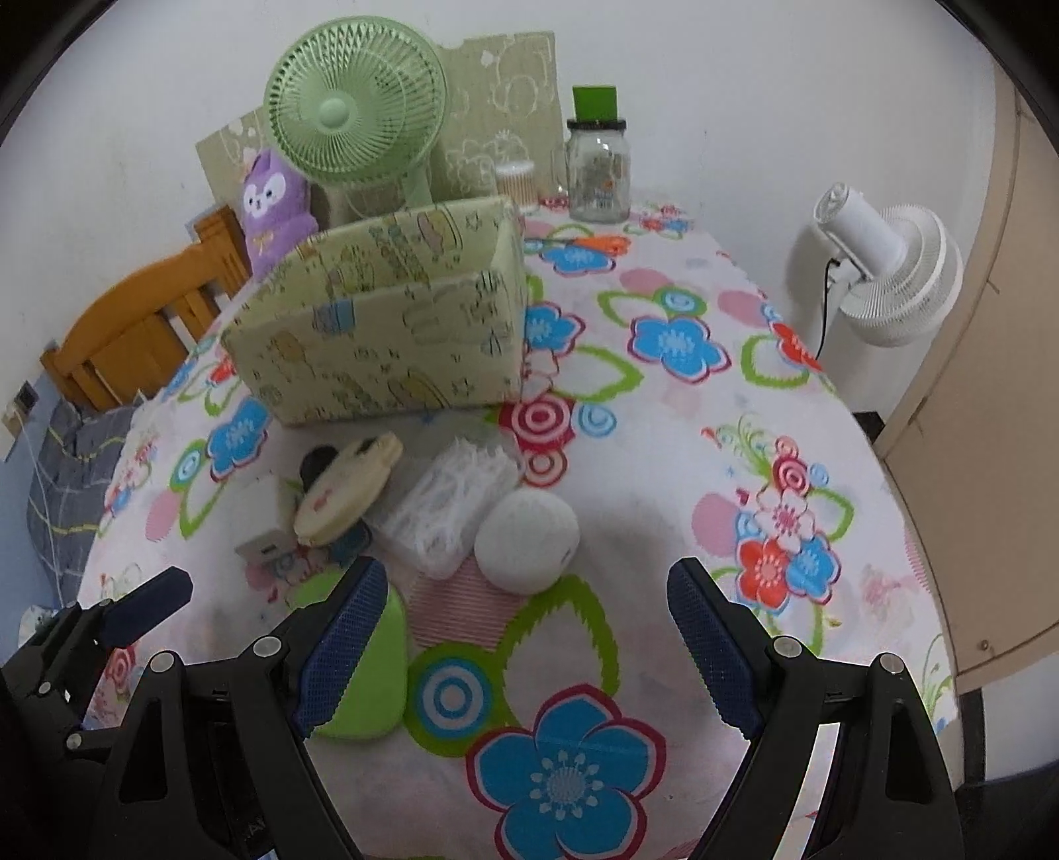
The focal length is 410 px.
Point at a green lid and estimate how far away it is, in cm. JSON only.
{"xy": [590, 108], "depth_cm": 34.2}
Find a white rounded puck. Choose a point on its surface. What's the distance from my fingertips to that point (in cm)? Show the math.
Where the fingertips would meet: at (529, 565), depth: about 12.9 cm
White rounded puck: at (527, 542), depth: about 19.0 cm
Forward = object depth - fingertip depth = 19.0 - 12.9 = 6.1 cm
Right of the fingertips: about 0.0 cm
Down from the fingertips: about 0.6 cm
Total distance = sqrt(forward^2 + right^2 + down^2) = sqrt(6.1^2 + 0.0^2 + 0.6^2) = 6.1 cm
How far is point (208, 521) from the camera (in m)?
0.240
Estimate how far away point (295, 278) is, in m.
0.288
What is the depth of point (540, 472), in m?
0.236
